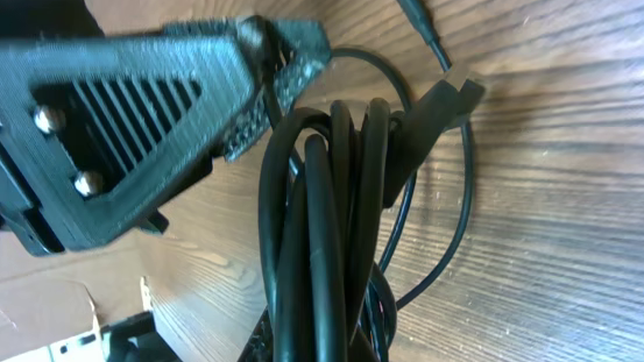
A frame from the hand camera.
Question: How far from the camera would you say the spot at pixel x=614, y=115 is?
(1) 7 centimeters (2) 10 centimeters (3) 14 centimeters (4) 20 centimeters
Answer: 3

Question: What distance separates the spot at pixel x=90, y=292 from the spot at pixel x=469, y=126?
(1) 85 centimeters (2) 398 centimeters (3) 184 centimeters
Answer: 1

Question: Which object lies further away from the lens, the spot at pixel x=469, y=126 or the spot at pixel x=90, y=292?
(1) the spot at pixel x=90, y=292 (2) the spot at pixel x=469, y=126
Answer: 1

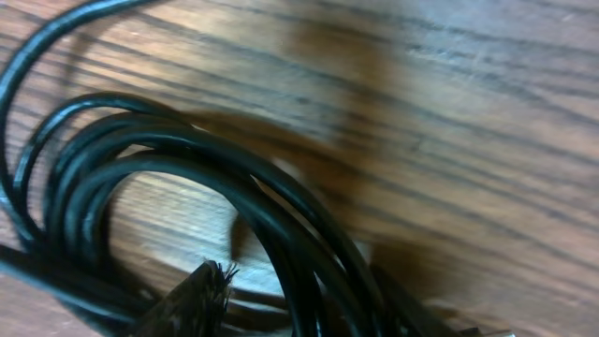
Question: How far from the camera would you say the spot at pixel x=307, y=84 is?
(1) 8 centimeters (2) 16 centimeters (3) 30 centimeters
Answer: 1

Question: What distance separates the spot at pixel x=109, y=179 from the spot at pixel x=388, y=277?
(1) 13 centimeters (2) 6 centimeters (3) 9 centimeters
Answer: 3

